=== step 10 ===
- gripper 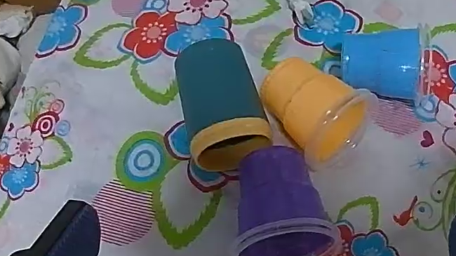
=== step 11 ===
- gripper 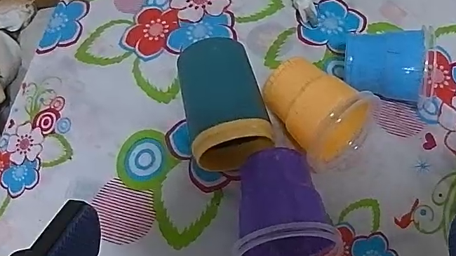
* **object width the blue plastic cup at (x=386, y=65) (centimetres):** 7.1
